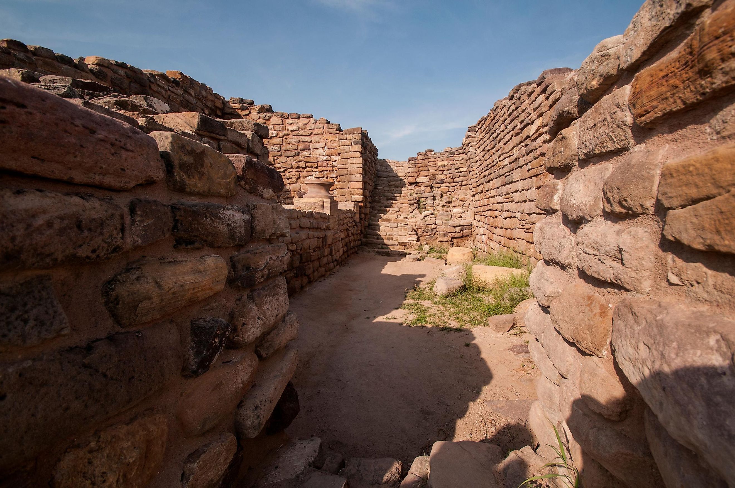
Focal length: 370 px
distance camera the large stone block near 162,286
Use inches. Format: JSON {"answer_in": 35.0}
